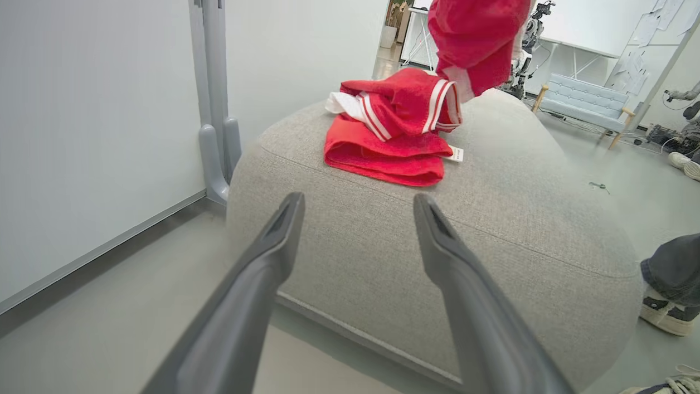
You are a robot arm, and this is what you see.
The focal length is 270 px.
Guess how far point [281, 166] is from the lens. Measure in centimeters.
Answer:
34.5 cm
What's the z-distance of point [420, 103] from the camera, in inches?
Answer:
12.3 in
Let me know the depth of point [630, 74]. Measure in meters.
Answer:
2.579 m
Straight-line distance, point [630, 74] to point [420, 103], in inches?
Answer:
149.0 in
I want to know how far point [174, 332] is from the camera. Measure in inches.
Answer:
17.5 in
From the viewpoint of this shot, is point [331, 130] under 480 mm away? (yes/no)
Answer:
yes
